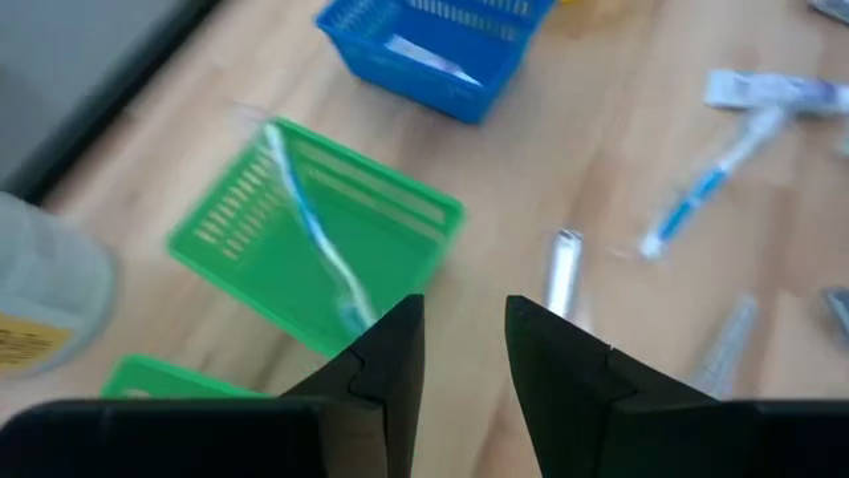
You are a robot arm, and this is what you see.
Before approaching the toothbrush at 767,120, how far must I move horizontally and vertically to be lined up? right 0.239 metres, then up 0.034 metres
Need depth of the toothbrush at 767,120 from the camera. roughly 0.313 metres
